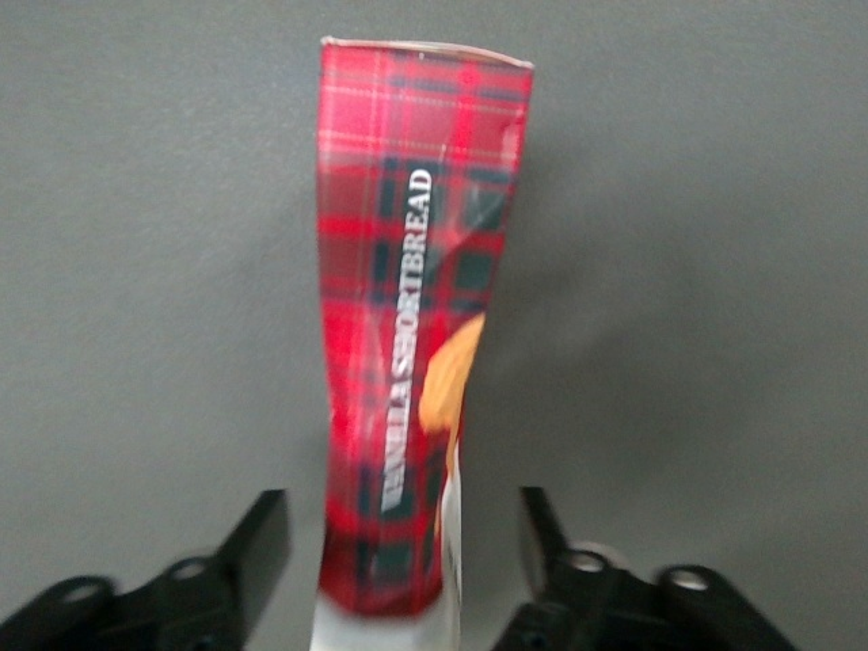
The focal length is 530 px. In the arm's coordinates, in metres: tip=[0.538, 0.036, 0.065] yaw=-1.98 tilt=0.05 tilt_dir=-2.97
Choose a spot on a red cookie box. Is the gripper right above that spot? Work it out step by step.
Red cookie box: pixel (414, 311)
Going straight down, the gripper lands at: (398, 501)
Gap right in the image ≈ 0.007 m
Gap up in the image ≈ 0.066 m
Image right, in the arm's axes = (cos(yaw), sin(yaw)) = (cos(-1.98), sin(-1.98)) = (-0.398, -0.917)
Image up, in the arm's axes = (-sin(yaw), cos(yaw)) = (0.917, -0.398)
Move = gap right × image right + gap up × image up = 0.007 × (-0.398, -0.917) + 0.066 × (0.917, -0.398) = (0.058, -0.033) m
New position = tip + move = (0.538, 0.036) + (0.058, -0.033) = (0.596, 0.003) m
Length of the move = √(0.058² + (-0.033)²) = 0.067 m
Lined up (within 0.02 m)? 0.067 ≥ 0.02, so no
